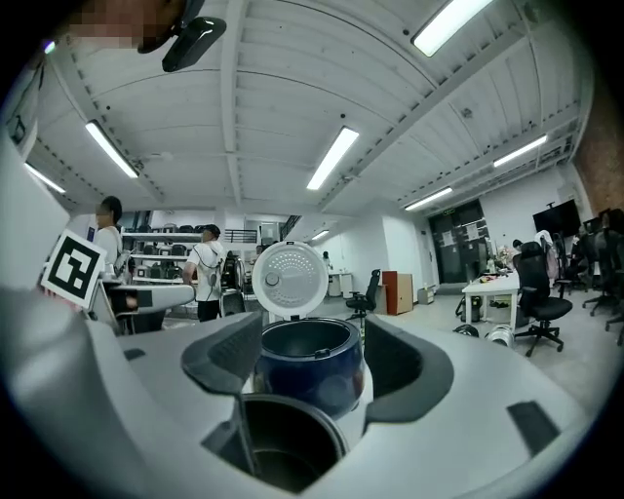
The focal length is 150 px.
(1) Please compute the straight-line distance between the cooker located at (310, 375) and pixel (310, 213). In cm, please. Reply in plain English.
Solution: roughly 366 cm
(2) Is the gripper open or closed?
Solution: The gripper is open.
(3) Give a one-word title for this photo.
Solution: Workshop
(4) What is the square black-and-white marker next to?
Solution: It is next to a person in a white shirt, on the left side of the view.
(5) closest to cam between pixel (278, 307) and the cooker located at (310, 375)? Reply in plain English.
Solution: That's the cooker located at (310, 375).
